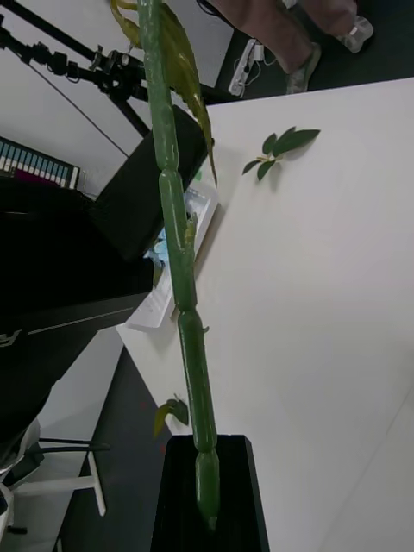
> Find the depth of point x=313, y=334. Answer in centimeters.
Estimated at 48.6 cm.
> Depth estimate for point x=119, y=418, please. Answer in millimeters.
Maybe 2798 mm.
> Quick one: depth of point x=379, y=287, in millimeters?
The camera is 418 mm from point x=379, y=287.
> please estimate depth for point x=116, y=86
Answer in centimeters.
I'd say 106.6 cm.
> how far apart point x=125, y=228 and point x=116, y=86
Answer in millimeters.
~1127 mm
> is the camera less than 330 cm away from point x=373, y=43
Yep
